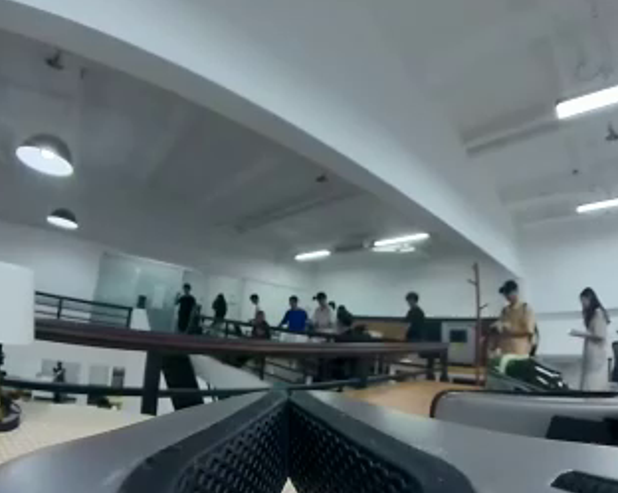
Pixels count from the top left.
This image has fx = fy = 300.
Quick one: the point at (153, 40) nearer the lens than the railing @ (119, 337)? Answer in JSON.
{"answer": false}

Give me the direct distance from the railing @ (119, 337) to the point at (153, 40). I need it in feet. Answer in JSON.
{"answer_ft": 4.0}

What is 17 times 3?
51

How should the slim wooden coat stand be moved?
Hold its pole and keep it upright.

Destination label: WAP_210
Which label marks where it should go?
WAP_210

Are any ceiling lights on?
Yes, several are lit.

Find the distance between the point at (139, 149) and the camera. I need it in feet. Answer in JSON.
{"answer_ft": 12.3}

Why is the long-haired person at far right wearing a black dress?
The dress is actually pale, not black.

